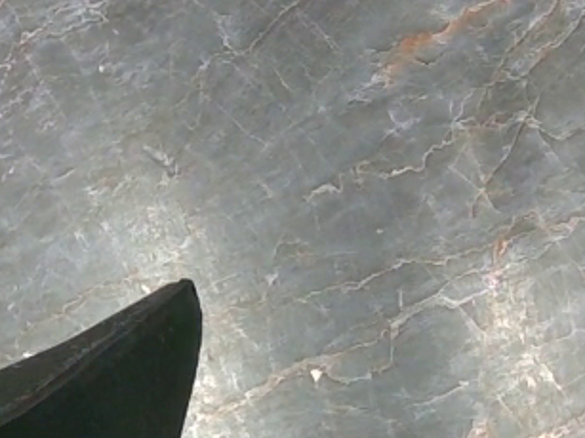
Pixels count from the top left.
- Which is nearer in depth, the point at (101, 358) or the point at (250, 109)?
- the point at (101, 358)
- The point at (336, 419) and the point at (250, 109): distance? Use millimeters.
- 135 millimeters
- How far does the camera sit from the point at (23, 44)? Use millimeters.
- 321 millimeters
